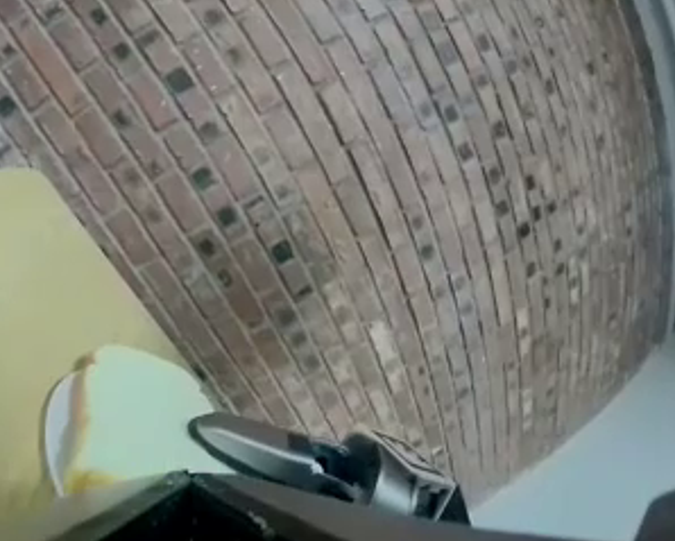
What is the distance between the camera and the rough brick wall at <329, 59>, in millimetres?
653 mm
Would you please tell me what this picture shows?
It shows a tilted view of a brick surface with scattered dark bricks, along with a dark gripper, a pale white object with tan edges and a smooth yellowish surface.
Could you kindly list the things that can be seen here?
In view are reddish-brown bricks with some darker ones, a smooth yellowish surface, a pale object with tan edges, parts of a dark gripper and a plain pale area at the lower right.
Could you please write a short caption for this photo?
A gripper beside a pale object, with a patterned brick surface beyond.
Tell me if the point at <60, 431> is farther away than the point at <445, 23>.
nope
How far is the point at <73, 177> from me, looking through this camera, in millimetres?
501 mm
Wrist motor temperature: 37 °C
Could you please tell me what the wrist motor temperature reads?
The wrist motor temperature reads 37 °C.
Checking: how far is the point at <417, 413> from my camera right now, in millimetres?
998 mm
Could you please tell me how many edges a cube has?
A cube has 12 edges.
